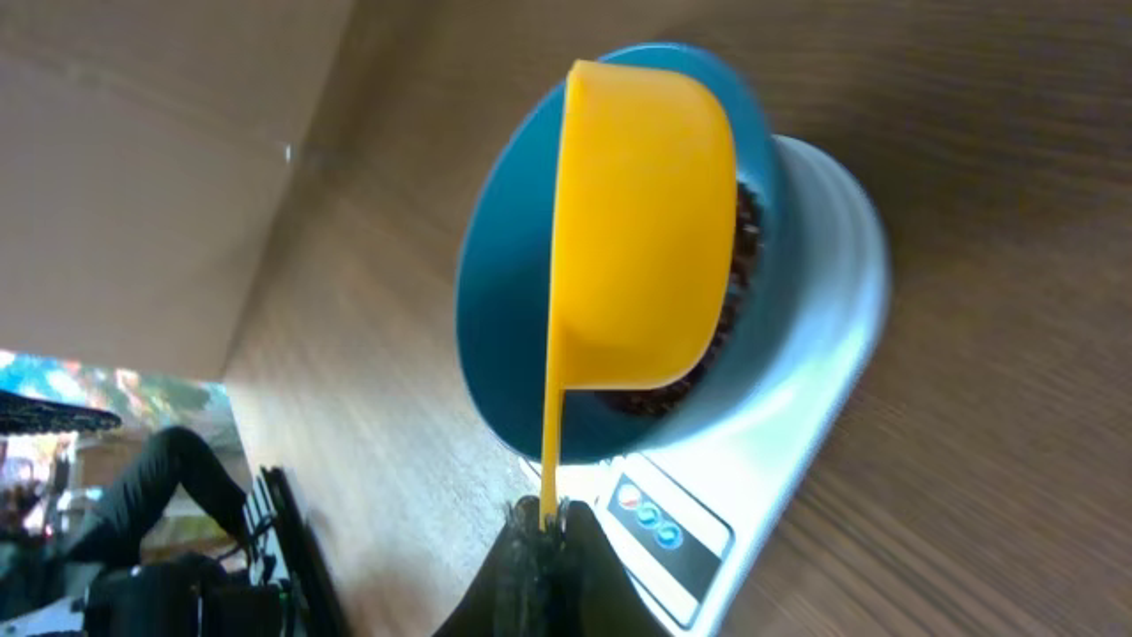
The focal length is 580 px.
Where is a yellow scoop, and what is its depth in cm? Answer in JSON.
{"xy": [646, 153], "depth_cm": 10.0}
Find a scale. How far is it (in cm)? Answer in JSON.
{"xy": [685, 496], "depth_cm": 26.1}
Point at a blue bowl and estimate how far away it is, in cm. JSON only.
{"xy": [504, 259], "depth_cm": 29.7}
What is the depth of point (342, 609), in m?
0.503
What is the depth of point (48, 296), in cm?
79.0
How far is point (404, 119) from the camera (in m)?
0.629
